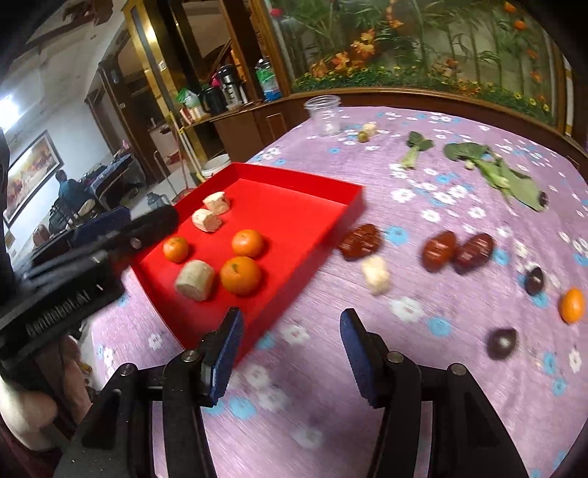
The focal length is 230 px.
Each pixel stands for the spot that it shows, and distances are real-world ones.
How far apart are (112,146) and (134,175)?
108.3cm

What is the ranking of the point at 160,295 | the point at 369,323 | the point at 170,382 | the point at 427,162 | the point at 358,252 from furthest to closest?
the point at 427,162, the point at 160,295, the point at 358,252, the point at 369,323, the point at 170,382

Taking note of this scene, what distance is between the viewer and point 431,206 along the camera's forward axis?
8.84 inches

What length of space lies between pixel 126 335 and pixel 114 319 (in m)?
0.047

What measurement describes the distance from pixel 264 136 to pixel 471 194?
146.8 cm

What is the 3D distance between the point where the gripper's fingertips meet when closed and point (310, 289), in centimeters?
7.4

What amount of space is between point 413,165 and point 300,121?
1296 millimetres

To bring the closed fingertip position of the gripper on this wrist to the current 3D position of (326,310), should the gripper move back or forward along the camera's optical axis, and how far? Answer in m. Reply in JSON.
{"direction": "forward", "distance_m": 0.053}

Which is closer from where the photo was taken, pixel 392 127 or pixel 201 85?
pixel 392 127

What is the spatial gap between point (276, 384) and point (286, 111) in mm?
1569

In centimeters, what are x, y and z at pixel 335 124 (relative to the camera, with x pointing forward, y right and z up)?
(43.6, 10.0, 28.7)

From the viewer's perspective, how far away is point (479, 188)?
22.6 centimetres

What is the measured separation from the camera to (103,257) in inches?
2.47

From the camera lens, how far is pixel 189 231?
30.5cm

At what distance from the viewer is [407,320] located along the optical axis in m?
0.155

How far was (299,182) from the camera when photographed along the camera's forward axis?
0.960 feet

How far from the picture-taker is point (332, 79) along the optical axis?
3.432ft

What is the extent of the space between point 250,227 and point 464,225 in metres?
0.257

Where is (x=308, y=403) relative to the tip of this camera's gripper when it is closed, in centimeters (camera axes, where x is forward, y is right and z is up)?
(0.4, 1.1, -6.9)

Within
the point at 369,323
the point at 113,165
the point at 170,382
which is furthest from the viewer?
the point at 113,165

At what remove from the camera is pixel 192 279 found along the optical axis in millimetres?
197

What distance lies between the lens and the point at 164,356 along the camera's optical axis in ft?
0.602

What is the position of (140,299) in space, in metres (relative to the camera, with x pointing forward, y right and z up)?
(0.247, -0.198, -0.060)

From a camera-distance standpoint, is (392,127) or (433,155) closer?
(433,155)

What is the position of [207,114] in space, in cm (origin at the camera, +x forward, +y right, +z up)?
(147.5, -67.2, 112.5)

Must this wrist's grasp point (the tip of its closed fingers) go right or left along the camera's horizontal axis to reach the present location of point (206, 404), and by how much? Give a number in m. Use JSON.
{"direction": "left", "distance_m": 0.030}

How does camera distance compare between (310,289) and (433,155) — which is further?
(433,155)
